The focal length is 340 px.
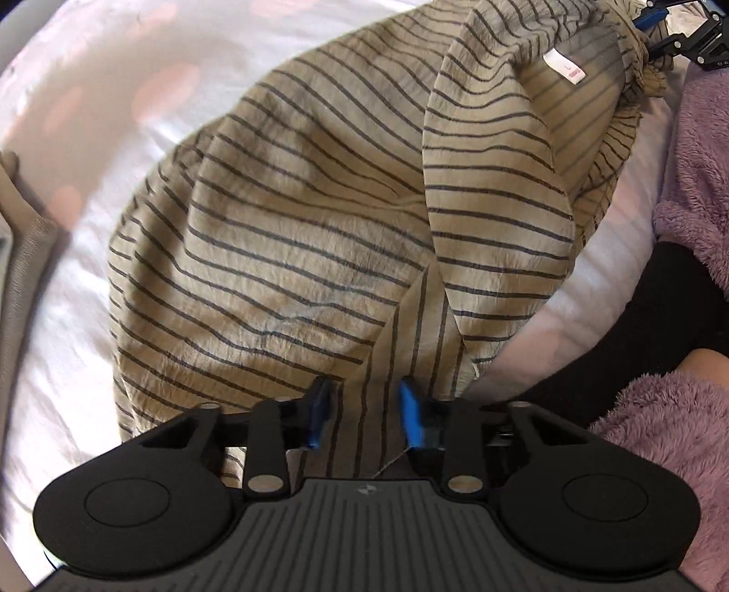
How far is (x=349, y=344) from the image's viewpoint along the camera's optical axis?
152 millimetres

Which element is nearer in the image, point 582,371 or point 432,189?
point 432,189

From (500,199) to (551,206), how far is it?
2.3 centimetres

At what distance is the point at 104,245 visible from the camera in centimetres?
19.4

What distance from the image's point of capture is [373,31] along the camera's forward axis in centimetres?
16.2

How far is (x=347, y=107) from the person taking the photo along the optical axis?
0.159 meters

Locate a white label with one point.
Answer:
(565, 68)

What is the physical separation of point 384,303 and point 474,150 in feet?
0.280

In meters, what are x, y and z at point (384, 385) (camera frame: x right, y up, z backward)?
(0.008, -0.036, -0.150)

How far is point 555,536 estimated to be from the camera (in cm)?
4.0

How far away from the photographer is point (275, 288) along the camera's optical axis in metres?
0.152

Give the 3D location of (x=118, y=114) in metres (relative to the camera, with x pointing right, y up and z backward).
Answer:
(-0.227, 0.176, -0.211)

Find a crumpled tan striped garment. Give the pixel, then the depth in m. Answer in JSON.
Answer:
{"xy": [319, 228], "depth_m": 0.152}

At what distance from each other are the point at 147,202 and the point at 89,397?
15.0cm

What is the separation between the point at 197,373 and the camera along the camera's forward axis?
0.486 ft

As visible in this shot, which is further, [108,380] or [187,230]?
[108,380]

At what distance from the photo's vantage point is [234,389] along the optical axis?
14.8 cm

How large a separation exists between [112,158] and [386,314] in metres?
0.260

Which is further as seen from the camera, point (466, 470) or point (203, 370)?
point (203, 370)
